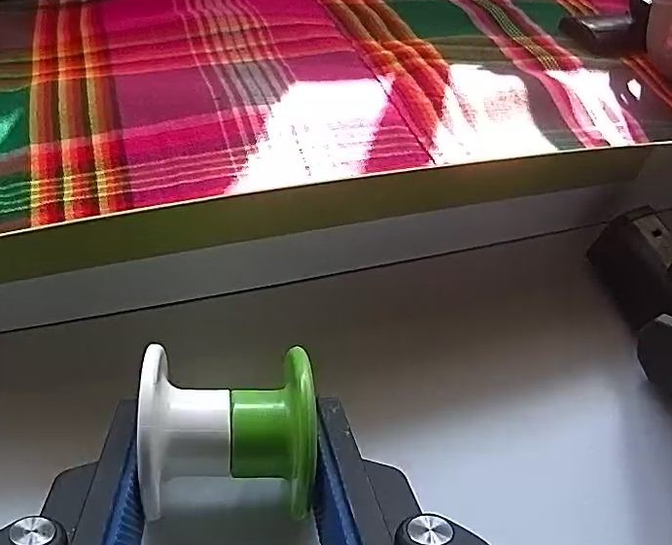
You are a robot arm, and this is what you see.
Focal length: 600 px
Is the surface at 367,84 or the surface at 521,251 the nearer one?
the surface at 521,251
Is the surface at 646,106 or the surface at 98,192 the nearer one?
the surface at 98,192
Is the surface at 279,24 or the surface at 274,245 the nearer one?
the surface at 274,245
